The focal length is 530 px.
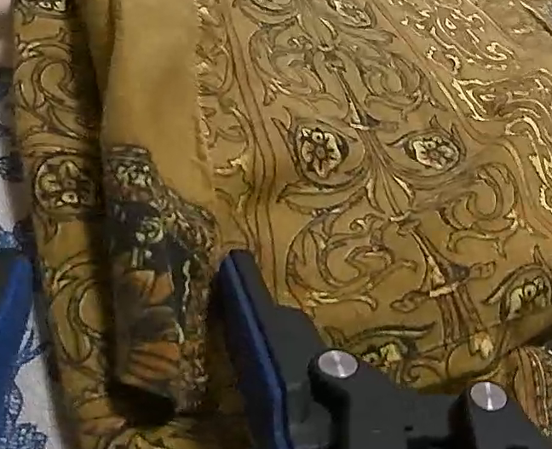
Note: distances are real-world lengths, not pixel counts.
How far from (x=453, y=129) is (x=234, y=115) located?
0.08 m

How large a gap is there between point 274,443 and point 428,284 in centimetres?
6.2

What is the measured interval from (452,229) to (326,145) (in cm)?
4.5

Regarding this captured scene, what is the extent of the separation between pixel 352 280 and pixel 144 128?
0.06m

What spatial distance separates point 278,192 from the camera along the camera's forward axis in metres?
0.14

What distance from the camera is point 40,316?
113 mm

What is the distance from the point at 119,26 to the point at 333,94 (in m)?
0.07

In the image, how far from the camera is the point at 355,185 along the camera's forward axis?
0.482 feet

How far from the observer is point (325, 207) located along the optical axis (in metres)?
0.14

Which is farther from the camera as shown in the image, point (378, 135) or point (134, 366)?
point (378, 135)

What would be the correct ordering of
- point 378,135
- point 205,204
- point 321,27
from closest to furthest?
point 205,204, point 378,135, point 321,27

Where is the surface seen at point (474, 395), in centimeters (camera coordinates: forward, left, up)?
(8.1, -3.5, -2.9)

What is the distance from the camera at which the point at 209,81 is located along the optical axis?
0.479 feet

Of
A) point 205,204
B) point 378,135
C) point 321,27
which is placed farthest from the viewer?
point 321,27

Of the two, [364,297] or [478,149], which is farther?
[478,149]

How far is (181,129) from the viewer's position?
0.12 metres

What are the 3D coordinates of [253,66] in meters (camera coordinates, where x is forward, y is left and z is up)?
(0.159, 0.006, 0.049)

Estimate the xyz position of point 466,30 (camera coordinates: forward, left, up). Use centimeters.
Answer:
(22.7, -9.5, 8.5)

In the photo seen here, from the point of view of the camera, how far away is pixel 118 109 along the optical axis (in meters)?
0.11

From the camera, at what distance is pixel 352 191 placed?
145 mm

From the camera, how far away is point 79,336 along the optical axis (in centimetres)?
10.4

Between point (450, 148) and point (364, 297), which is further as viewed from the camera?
point (450, 148)

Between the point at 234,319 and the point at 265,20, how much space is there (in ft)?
0.38
